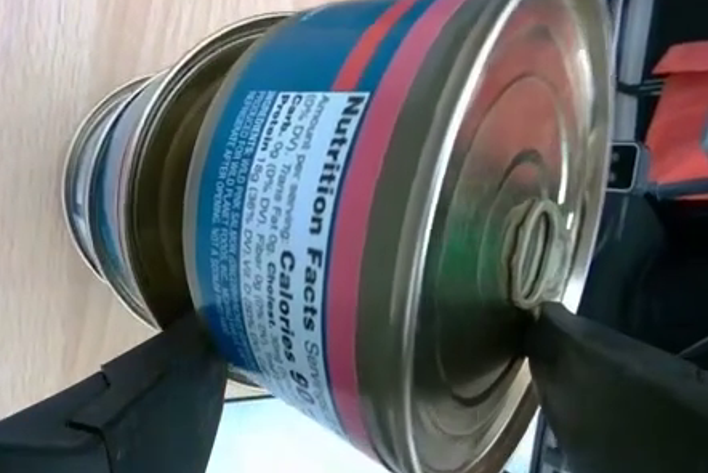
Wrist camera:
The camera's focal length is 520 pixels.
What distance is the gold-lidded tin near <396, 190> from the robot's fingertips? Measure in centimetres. The gold-lidded tin near <396, 190> is 5.0 centimetres away.
